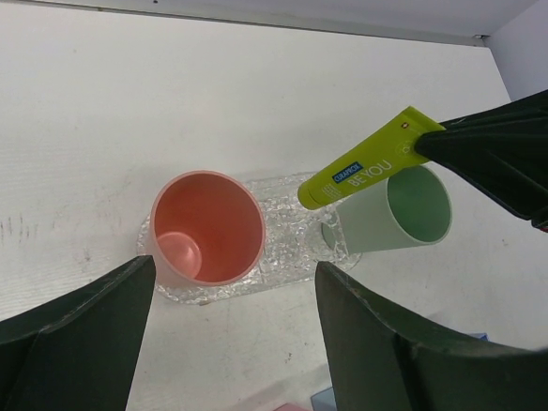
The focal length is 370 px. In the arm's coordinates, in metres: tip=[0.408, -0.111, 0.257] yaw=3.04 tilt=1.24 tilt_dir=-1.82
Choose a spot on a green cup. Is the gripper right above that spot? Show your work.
Green cup: at (404, 211)
Going straight down, the gripper lands at: (145, 313)
Gap right in the image: about 0.266 m
Gap up in the image: about 0.120 m
Image right, in the arm's axes = (cos(yaw), sin(yaw)) = (cos(3.04), sin(3.04)) = (-0.995, 0.101)
Image up, in the arm's axes = (-sin(yaw), cos(yaw)) = (-0.101, -0.995)
Move = gap right * image right + gap up * image up = 0.266 * (-0.995, 0.101) + 0.120 * (-0.101, -0.995) = (-0.277, -0.093) m
Target = tip + move = (0.408, -0.111) + (-0.277, -0.093) = (0.131, -0.204) m
Distance to move = sqrt((-0.277)^2 + (-0.093)^2) = 0.292 m
Lined up (within 0.02 m)? 0.292 >= 0.02, so no
